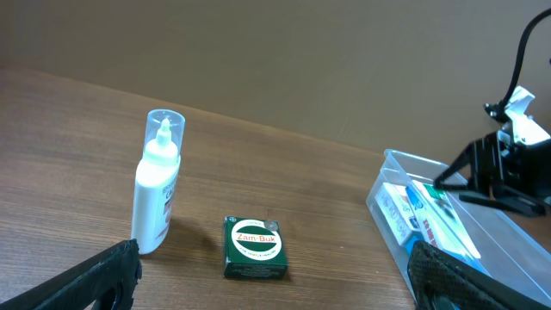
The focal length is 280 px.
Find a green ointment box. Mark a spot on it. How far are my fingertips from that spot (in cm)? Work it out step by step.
Where the fingertips would meet: pixel (273, 254), depth: about 9.5 cm
Green ointment box: pixel (255, 258), depth: about 27.9 cm
Forward = object depth - fingertip depth = 27.9 - 9.5 = 18.4 cm
Right of the fingertips: about -2.1 cm
Down from the fingertips: about 6.9 cm
Distance = sqrt(forward^2 + right^2 + down^2) = sqrt(18.4^2 + (-2.1)^2 + 6.9^2) = 19.8 cm
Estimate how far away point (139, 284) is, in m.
0.247
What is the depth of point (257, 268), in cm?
28.0
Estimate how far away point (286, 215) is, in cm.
39.0
